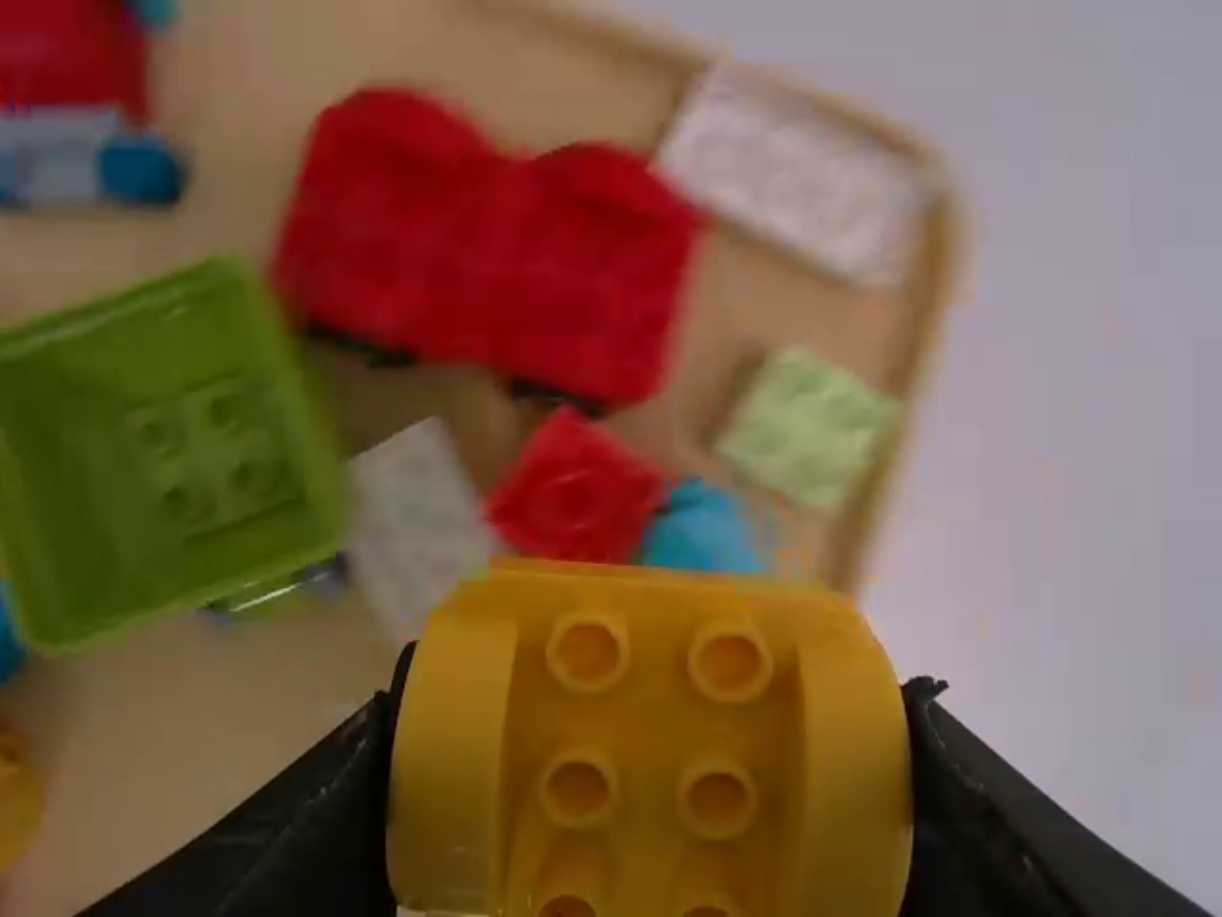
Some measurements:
Suppose the pale green block near <808, 425> got nudged directly toward the red block near <579, 497>. Would it move to the left or right in the image? left
If this picture were rotated 180 degrees, would the red block near <579, 497> end up to the right or left of the pale green block near <808, 425>? right
